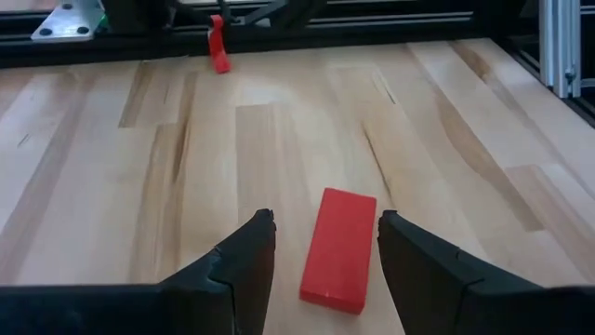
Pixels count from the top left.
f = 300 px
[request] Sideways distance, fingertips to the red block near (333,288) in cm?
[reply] 0.5 right
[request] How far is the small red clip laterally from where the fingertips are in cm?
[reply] 8.1 left
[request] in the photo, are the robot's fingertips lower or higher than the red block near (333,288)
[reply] higher
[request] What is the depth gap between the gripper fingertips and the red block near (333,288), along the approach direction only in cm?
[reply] 1.7
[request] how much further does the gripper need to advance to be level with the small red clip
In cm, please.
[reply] 19.0
